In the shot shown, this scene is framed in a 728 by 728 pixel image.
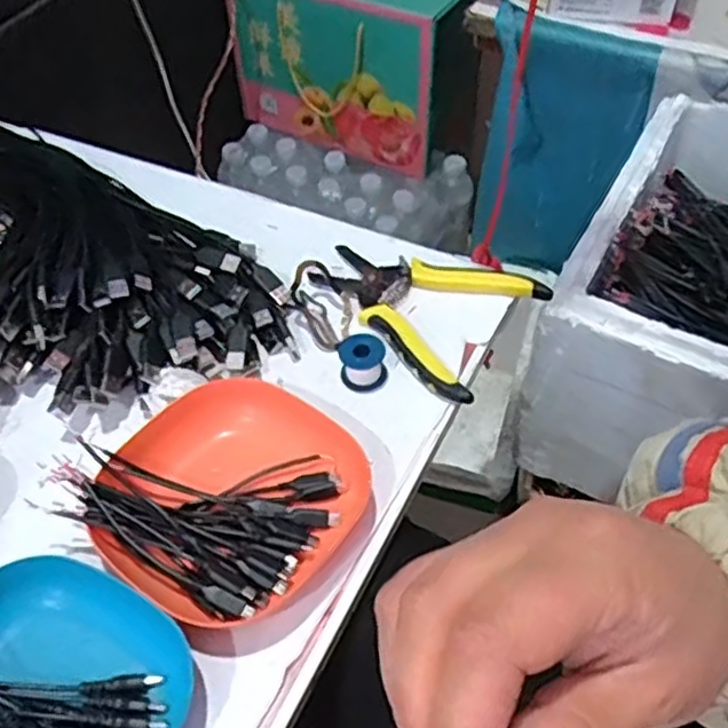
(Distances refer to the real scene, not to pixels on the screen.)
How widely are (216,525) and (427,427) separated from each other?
0.465ft

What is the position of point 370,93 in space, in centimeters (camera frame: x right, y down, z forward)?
(0.8, -36.4, 102.2)

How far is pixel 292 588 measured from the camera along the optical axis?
1.342ft

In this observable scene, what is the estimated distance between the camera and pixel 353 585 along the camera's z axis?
411 mm

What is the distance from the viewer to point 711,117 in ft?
2.351

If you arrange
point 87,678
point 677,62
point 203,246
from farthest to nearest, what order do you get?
point 677,62 > point 203,246 > point 87,678

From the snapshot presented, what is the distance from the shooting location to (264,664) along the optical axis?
38.4 centimetres

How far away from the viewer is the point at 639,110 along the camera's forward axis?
763mm

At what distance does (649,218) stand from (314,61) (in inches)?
23.45

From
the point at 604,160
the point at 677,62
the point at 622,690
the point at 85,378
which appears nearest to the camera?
the point at 622,690

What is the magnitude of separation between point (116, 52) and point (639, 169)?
606 millimetres

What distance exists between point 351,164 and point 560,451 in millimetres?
616

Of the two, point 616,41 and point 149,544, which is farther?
point 616,41

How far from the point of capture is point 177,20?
40.09 inches

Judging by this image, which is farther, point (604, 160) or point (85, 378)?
point (604, 160)

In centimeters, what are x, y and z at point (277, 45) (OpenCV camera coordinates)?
(-11.9, -44.0, 104.7)

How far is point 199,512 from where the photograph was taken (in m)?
0.421

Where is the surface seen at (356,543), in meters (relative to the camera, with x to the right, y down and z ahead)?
(-0.004, 0.100, 0.423)

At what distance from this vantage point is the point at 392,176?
107.7cm

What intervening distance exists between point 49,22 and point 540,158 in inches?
21.83

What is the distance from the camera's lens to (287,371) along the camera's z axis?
50.8 centimetres

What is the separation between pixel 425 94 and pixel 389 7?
116 millimetres

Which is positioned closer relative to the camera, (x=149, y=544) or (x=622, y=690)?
(x=622, y=690)
